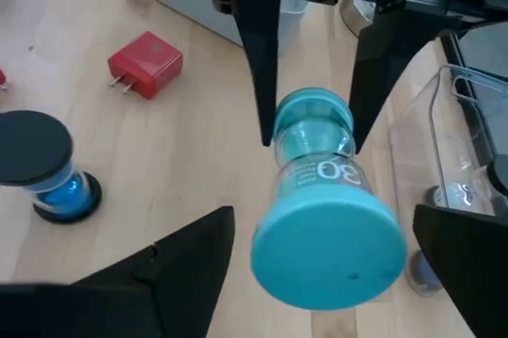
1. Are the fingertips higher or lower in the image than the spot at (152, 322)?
higher
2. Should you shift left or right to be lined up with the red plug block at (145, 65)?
left
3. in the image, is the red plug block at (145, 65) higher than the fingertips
yep
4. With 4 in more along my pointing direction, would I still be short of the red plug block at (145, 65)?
yep
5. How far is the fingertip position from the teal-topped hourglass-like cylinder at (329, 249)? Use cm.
3.1
